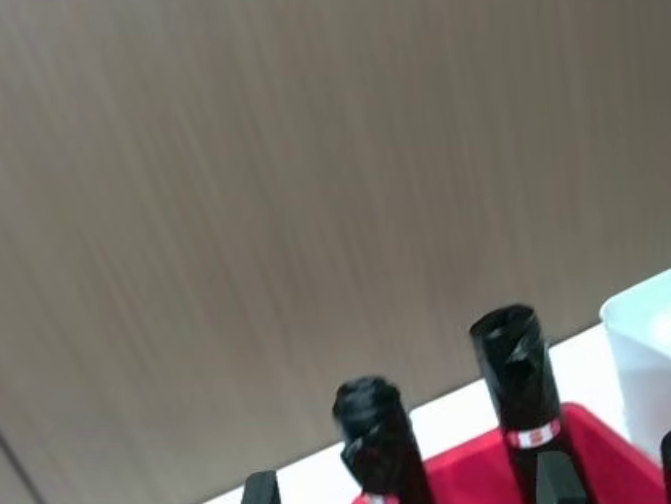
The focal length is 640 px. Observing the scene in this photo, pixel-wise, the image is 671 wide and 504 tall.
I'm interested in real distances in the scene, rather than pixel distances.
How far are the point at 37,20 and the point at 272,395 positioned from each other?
339 mm

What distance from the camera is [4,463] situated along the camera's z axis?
0.511m

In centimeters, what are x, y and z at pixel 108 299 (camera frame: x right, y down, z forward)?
(-17.5, 3.7, 50.3)

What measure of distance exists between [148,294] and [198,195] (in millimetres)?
88

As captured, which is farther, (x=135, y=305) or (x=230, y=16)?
(x=135, y=305)

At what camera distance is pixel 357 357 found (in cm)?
57.8

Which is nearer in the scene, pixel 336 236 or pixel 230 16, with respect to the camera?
pixel 230 16

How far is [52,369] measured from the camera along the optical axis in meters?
0.503

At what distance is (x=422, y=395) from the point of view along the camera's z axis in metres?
0.609

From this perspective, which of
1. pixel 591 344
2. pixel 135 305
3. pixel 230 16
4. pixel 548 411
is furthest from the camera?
pixel 591 344

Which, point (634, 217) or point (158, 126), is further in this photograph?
point (634, 217)

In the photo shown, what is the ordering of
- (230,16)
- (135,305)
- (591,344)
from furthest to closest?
(591,344), (135,305), (230,16)

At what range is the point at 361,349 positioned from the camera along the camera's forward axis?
57.6cm

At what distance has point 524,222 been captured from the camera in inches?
23.22

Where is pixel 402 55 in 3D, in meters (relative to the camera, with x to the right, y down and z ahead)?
(0.055, -0.160, 0.517)

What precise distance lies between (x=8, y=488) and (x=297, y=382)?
24.4 centimetres

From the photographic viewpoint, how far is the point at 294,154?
0.514 metres

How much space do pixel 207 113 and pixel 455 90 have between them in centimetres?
20.6

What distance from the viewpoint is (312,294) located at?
54.9 centimetres

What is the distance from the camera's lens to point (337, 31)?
498mm

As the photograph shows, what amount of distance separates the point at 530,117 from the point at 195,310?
338mm

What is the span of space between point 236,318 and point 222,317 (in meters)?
0.012

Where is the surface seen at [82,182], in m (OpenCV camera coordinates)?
(-0.184, -0.051, 0.477)
